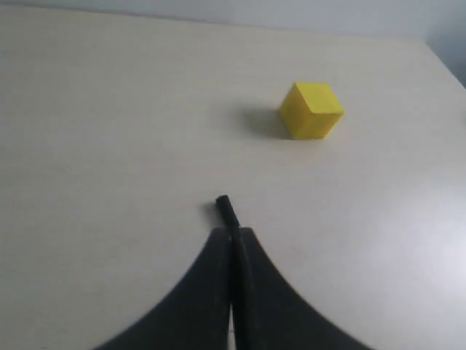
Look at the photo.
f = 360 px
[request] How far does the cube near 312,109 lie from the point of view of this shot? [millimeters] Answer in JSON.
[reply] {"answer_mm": 498}
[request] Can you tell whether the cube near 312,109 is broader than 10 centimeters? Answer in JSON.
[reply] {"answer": false}
